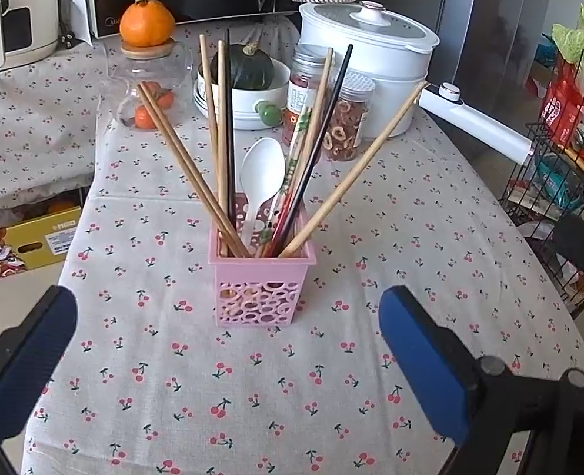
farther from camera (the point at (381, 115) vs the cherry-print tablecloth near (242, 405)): the point at (381, 115)
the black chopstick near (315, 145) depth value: 273 mm
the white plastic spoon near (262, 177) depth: 288 mm
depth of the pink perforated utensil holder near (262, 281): 275 mm
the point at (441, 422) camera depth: 77 mm
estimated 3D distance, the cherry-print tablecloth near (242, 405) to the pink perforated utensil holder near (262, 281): 106 mm
